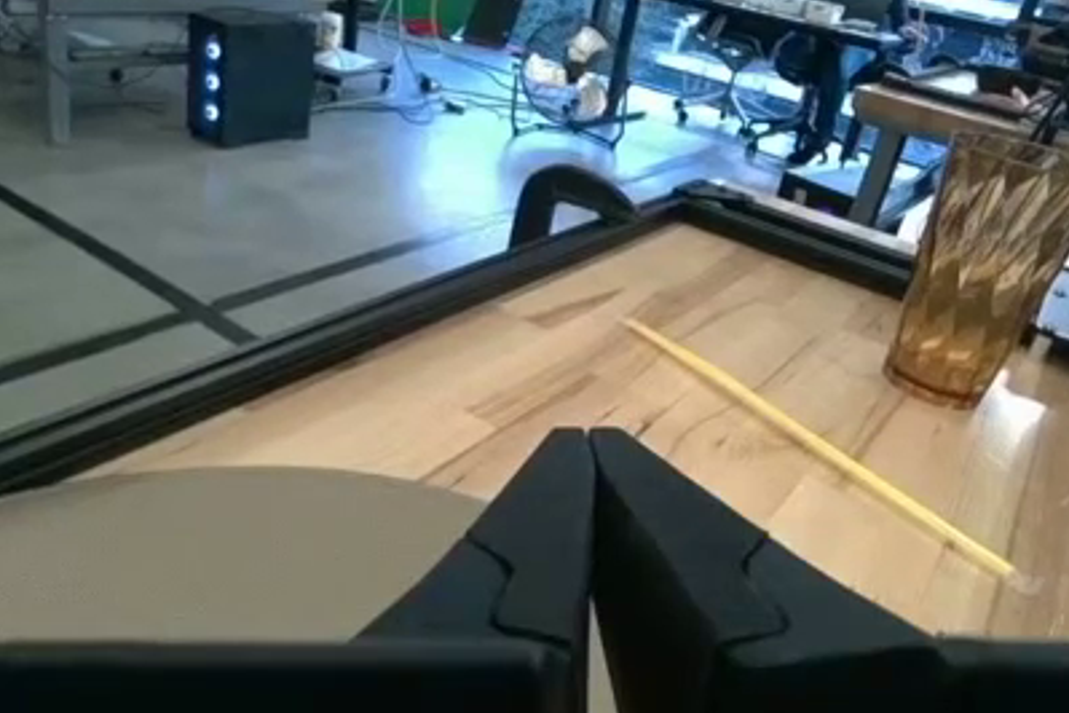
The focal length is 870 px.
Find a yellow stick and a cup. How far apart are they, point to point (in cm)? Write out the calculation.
Yellow stick: at (676, 352), depth ~ 54.5 cm
Cup: at (1022, 194), depth ~ 48.4 cm
Gap in the image plane ~ 20.5 cm
Depth gap = 54.5 - 48.4 = 6.1 cm
Distance = sqrt(gap in the image plane**2 + depth gap**2) = sqrt(20.5**2 + 6.1**2) = 21.4 cm
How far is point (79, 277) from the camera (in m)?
2.25
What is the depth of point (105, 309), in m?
2.14
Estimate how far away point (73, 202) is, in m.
2.67
